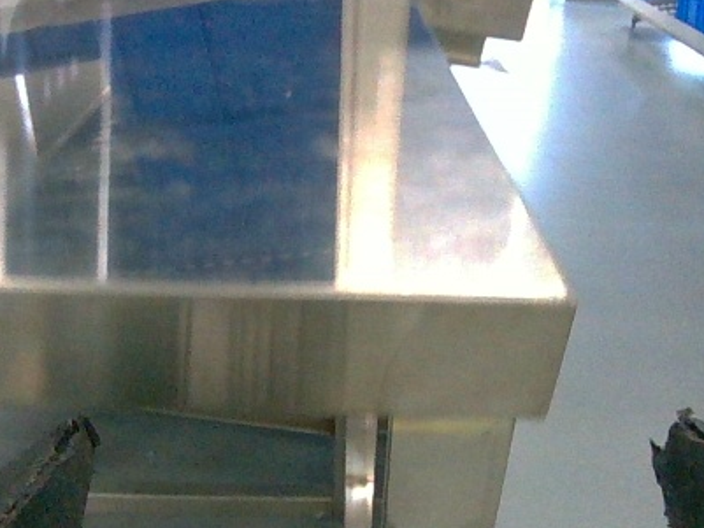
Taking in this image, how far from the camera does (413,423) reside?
21.5 cm

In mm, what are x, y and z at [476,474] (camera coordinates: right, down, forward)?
(40, 68, 228)

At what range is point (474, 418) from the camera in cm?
20.3

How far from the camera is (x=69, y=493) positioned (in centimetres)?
9.3

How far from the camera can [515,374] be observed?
7.69 inches

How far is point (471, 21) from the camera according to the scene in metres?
0.734

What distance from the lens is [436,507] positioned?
235mm

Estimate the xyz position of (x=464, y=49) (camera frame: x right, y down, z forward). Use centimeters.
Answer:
(11.8, -22.7, 75.8)

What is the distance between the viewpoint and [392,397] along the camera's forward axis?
0.199m

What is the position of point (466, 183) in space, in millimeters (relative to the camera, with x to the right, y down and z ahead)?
(38, -27, 242)

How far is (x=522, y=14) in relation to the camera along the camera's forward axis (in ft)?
2.414

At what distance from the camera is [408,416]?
20.2 cm
